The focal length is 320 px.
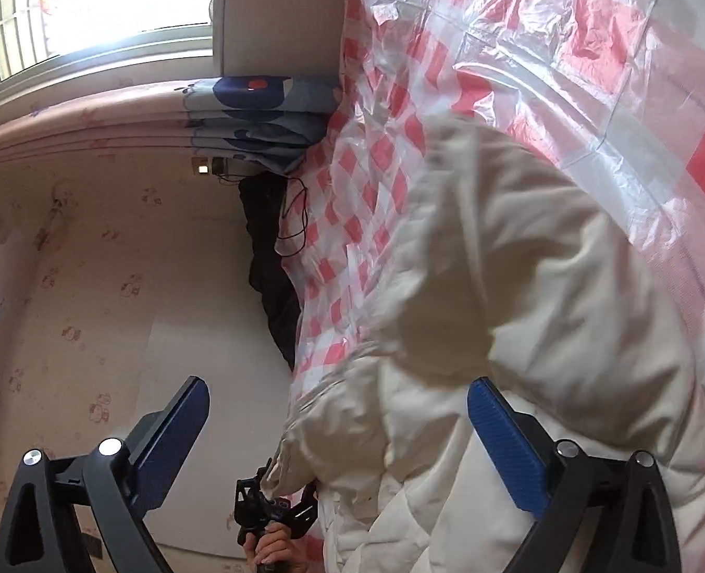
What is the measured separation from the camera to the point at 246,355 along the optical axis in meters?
1.075

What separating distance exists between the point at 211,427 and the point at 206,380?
6.62 inches

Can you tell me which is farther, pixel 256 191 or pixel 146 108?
pixel 256 191

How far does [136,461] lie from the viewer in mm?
59

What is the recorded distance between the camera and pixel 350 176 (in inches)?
26.84

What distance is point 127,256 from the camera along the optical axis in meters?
1.182

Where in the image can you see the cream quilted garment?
(520, 315)

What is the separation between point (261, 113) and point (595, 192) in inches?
36.06

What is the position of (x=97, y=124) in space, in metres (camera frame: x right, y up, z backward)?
(-0.830, 0.541, -0.704)

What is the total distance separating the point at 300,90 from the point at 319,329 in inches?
26.45

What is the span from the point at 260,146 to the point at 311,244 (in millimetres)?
382

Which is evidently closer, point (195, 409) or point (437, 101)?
point (195, 409)

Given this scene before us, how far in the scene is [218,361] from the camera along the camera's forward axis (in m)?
1.041

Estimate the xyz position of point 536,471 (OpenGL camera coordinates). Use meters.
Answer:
(0.047, -0.046, -0.061)

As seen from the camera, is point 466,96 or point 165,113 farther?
point 165,113

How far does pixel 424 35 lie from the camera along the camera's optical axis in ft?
1.109

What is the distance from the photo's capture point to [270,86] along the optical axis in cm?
75.9

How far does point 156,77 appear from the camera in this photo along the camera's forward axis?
0.750 metres
